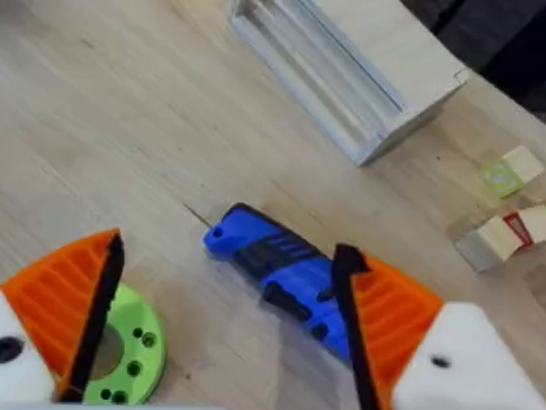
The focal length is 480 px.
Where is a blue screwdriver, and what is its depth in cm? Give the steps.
Pixel: (280, 275)
Endpoints: (272, 305), (317, 249)
Apparent size = sqrt((317 - 272)^2 + (305 - 249)^2) = 72 px
Actual size ≈ 4.9 cm
Distance from the camera = focal length * actual size / apparent size = 480 * 4.9 / 72 = 32.7 cm
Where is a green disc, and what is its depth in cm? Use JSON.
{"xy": [129, 350], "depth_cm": 29.3}
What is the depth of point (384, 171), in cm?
40.8
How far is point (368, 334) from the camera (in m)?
0.172
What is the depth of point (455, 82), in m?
0.392
